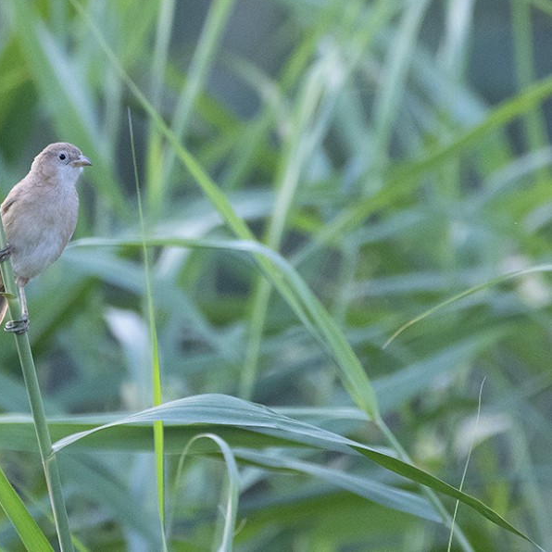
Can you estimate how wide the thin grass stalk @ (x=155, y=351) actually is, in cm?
0.4 centimeters
